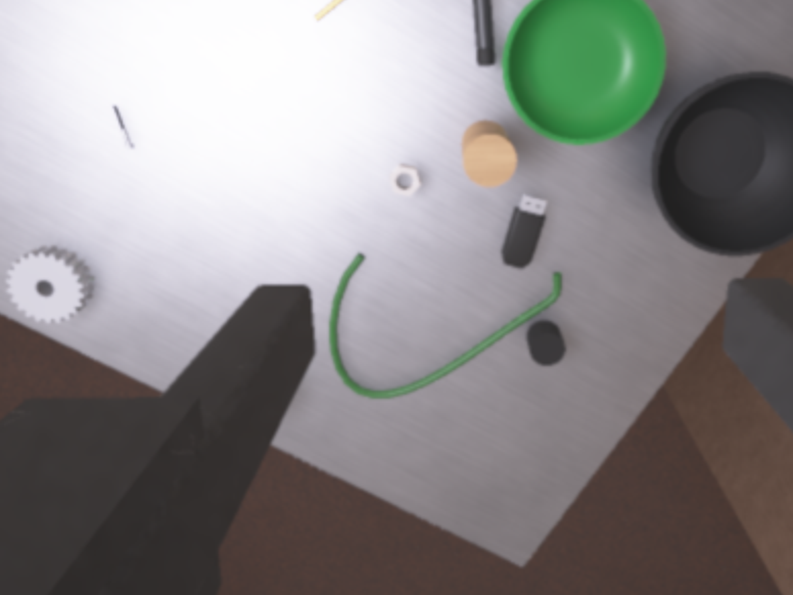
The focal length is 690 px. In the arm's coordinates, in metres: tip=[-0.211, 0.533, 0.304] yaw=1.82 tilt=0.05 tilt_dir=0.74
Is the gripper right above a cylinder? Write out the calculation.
Cylinder: pixel (487, 154)
Spot straight below the gripper: (478, 143)
Gap right in the picture ~ 0.005 m
Gap up in the picture ~ -0.005 m
Picture right, in the arm's axes = (cos(yaw), sin(yaw)) = (cos(1.82), sin(1.82)) = (-0.247, 0.969)
Picture up, in the arm's axes = (-sin(yaw), cos(yaw)) = (-0.969, -0.247)
Move = gap right * picture right + gap up * picture up = 0.005 * (-0.247, 0.969) + (-0.005) * (-0.969, -0.247) = (0.004, 0.006) m
Target = tip + move = (-0.211, 0.533) + (0.004, 0.006) = (-0.207, 0.539) m
Length of the move = sqrt(0.004**2 + 0.006**2) = 0.007 m
Lined up (within 0.02 m)? 0.007 < 0.02, so yes
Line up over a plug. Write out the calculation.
Plug: pixel (524, 232)
Spot straight below the gripper: (478, 143)
Gap right in the picture ~ 0.028 m
Gap up in the picture ~ -0.061 m
Picture right, in the arm's axes = (cos(yaw), sin(yaw)) = (cos(1.82), sin(1.82)) = (-0.247, 0.969)
Picture up, in the arm's axes = (-sin(yaw), cos(yaw)) = (-0.969, -0.247)
Move = gap right * picture right + gap up * picture up = 0.028 * (-0.247, 0.969) + (-0.061) * (-0.969, -0.247) = (0.052, 0.042) m
Target = tip + move = (-0.211, 0.533) + (0.052, 0.042) = (-0.159, 0.575) m
Length of the move = sqrt(0.052**2 + 0.042**2) = 0.067 m
Lined up to begin with (within 0.02 m)? 0.067 >= 0.02, so no
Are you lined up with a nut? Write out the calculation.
Nut: pixel (405, 189)
Spot straight below the gripper: (478, 143)
Gap right in the picture ~ -0.040 m
Gap up in the picture ~ -0.033 m
Picture right, in the arm's axes = (cos(yaw), sin(yaw)) = (cos(1.82), sin(1.82)) = (-0.247, 0.969)
Picture up, in the arm's axes = (-sin(yaw), cos(yaw)) = (-0.969, -0.247)
Move = gap right * picture right + gap up * picture up = -0.040 * (-0.247, 0.969) + (-0.033) * (-0.969, -0.247) = (0.042, -0.031) m
Target = tip + move = (-0.211, 0.533) + (0.042, -0.031) = (-0.169, 0.502) m
Length of the move = sqrt(0.042**2 + (-0.031)**2) = 0.052 m
Lined up (within 0.02 m)? 0.052 >= 0.02, so no
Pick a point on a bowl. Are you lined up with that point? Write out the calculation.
Bowl: pixel (583, 60)
Spot straight below the gripper: (478, 143)
Gap right in the picture ~ 0.061 m
Gap up in the picture ~ 0.037 m
Picture right, in the arm's axes = (cos(yaw), sin(yaw)) = (cos(1.82), sin(1.82)) = (-0.247, 0.969)
Picture up, in the arm's axes = (-sin(yaw), cos(yaw)) = (-0.969, -0.247)
Move = gap right * picture right + gap up * picture up = 0.061 * (-0.247, 0.969) + 0.037 * (-0.969, -0.247) = (-0.051, 0.050) m
Target = tip + move = (-0.211, 0.533) + (-0.051, 0.050) = (-0.262, 0.583) m
Length of the move = sqrt((-0.051)**2 + 0.050**2) = 0.071 m
Lined up (within 0.02 m)? 0.071 >= 0.02, so no
